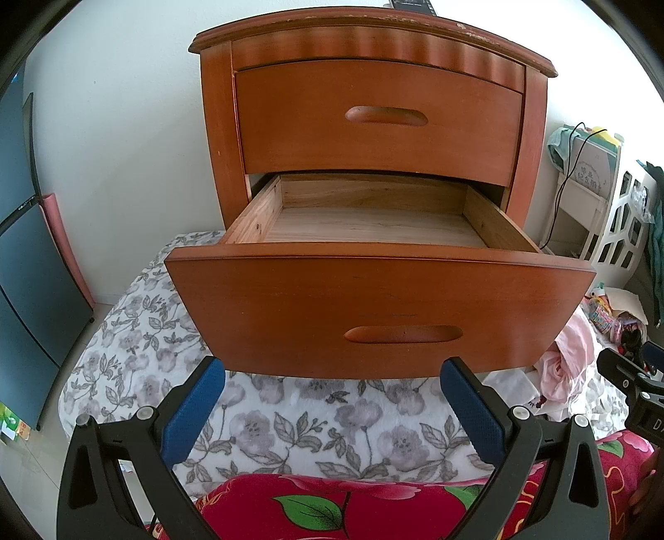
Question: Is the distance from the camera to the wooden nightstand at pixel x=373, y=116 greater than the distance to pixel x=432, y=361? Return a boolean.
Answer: True

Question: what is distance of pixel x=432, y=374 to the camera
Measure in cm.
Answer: Roughly 23.7 centimeters

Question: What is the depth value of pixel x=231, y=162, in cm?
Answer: Roughly 29.5 centimeters

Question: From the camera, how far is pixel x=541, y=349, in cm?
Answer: Roughly 21.3 centimeters

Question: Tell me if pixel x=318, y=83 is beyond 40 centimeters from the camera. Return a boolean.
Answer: False

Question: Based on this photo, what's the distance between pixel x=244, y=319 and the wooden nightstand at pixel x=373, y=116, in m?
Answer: Roughly 0.267 meters

